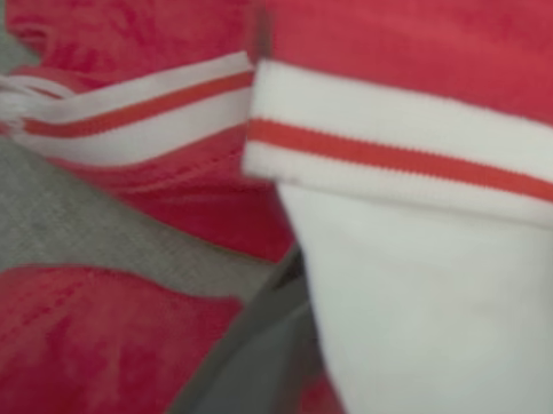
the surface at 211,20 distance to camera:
15.4 cm.
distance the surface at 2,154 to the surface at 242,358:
11.0 cm.
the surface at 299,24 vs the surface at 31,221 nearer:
The surface at 299,24.
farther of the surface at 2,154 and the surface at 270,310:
The surface at 2,154.
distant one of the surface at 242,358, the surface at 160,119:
The surface at 160,119.
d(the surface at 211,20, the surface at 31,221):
6.6 cm.
